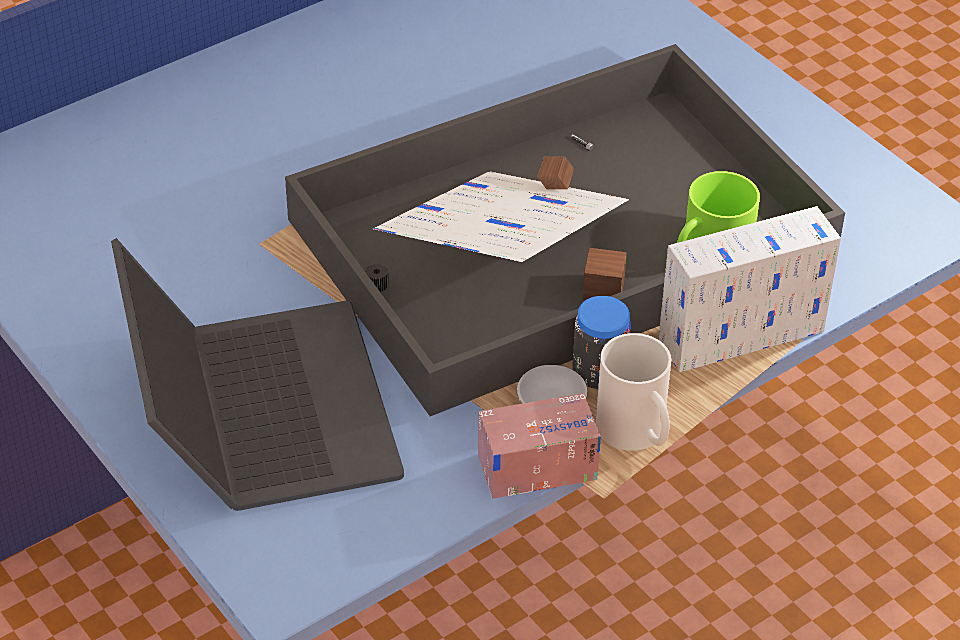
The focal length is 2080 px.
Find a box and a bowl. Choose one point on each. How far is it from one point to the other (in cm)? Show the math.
Box: at (538, 445), depth ~ 235.8 cm
Bowl: at (549, 383), depth ~ 252.3 cm
Gap in the image plane ~ 6.8 cm
Depth gap = 252.3 - 235.8 = 16.5 cm
Straight-line distance = sqrt(gap in the image plane**2 + depth gap**2) = sqrt(6.8**2 + 16.5**2) = 17.8 cm
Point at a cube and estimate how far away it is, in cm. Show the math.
Position in the image: (604, 273)
Edges: (602, 295), (606, 250)
Span in pixels = sqrt((606 - 602)**2 + (295 - 250)**2) = 45 px
Physical span ~ 5.7 cm
Depth = focal length * physical span / span in pixels = 2080 * 5.7 / 45 = 263.5 cm
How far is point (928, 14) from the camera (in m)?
4.48
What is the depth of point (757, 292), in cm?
249.7
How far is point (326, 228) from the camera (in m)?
2.62
